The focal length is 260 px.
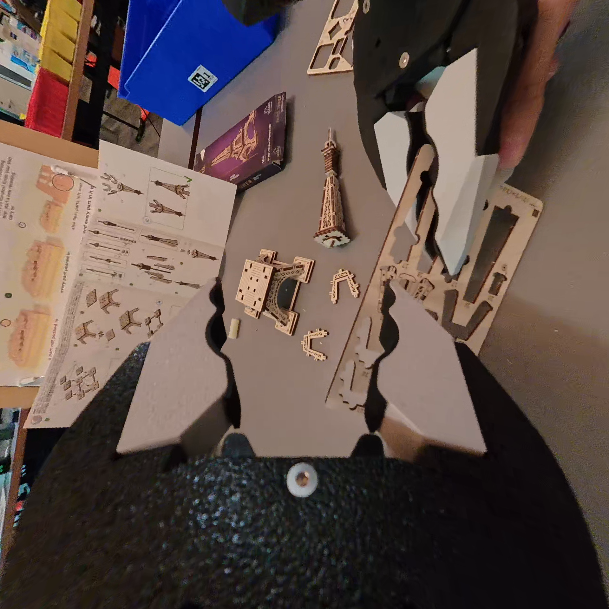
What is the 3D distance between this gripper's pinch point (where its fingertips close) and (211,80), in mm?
456

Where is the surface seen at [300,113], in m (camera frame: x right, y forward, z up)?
(-0.005, 0.305, 0.229)

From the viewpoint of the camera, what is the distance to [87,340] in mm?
320

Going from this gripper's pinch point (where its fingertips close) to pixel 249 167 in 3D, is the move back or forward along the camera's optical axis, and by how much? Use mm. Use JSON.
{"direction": "forward", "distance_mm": 174}

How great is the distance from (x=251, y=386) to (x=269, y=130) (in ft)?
1.018

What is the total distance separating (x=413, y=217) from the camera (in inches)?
6.20

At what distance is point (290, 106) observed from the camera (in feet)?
1.042

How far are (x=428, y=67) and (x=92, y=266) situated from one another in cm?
38.8

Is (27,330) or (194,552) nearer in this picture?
(194,552)

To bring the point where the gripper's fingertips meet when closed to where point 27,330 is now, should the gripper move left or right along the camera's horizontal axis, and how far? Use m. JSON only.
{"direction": "left", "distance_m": 0.340}

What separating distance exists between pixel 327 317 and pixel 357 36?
0.197 m

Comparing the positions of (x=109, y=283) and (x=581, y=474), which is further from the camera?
(x=109, y=283)

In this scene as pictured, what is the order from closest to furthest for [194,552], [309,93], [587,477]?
1. [194,552]
2. [587,477]
3. [309,93]

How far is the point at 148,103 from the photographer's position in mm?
449

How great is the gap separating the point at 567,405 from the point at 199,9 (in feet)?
1.721

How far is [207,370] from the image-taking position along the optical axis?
78 mm

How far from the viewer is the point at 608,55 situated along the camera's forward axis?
0.493 feet

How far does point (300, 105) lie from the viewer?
30.7cm

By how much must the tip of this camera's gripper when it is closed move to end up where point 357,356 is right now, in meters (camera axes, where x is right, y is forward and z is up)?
(0.033, 0.005, -0.047)

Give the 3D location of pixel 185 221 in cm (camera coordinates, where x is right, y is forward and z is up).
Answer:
(-16.3, 35.0, 11.4)

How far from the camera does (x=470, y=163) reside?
0.390 feet

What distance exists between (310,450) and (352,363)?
139 mm

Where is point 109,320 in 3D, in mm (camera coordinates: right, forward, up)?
(-249, 327, -21)

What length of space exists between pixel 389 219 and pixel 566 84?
0.126 m

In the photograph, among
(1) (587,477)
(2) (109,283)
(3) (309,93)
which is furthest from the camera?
(2) (109,283)

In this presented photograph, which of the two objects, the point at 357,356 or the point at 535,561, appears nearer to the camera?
the point at 535,561

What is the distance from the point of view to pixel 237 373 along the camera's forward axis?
325 millimetres
